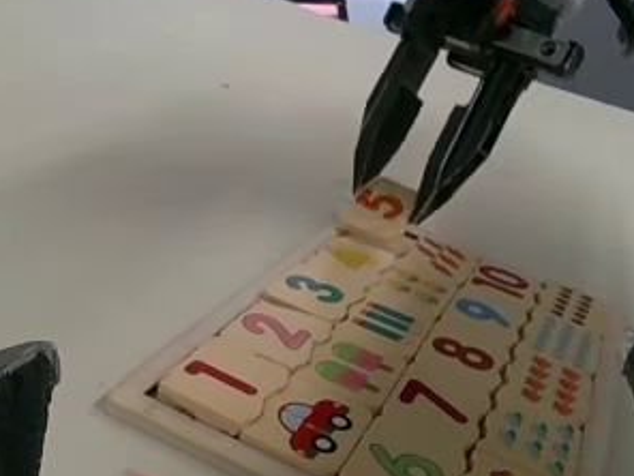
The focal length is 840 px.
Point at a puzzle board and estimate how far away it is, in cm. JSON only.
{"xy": [408, 387], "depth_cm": 25.9}
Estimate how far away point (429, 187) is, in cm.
36.1
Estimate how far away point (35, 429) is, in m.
0.10
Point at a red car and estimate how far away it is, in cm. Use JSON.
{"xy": [318, 419], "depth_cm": 23.4}
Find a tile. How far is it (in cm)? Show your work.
Position in the image: (223, 384)
Edge pixels: (180, 363), (263, 405)
Size in pixels = √((263 − 180)² + (405 − 363)²) = 93 px
Physical size ≈ 2.7 cm
Distance = focal length × physical size / size in pixels = 840 × 2.7 / 93 = 24.4 cm
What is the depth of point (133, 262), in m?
0.30
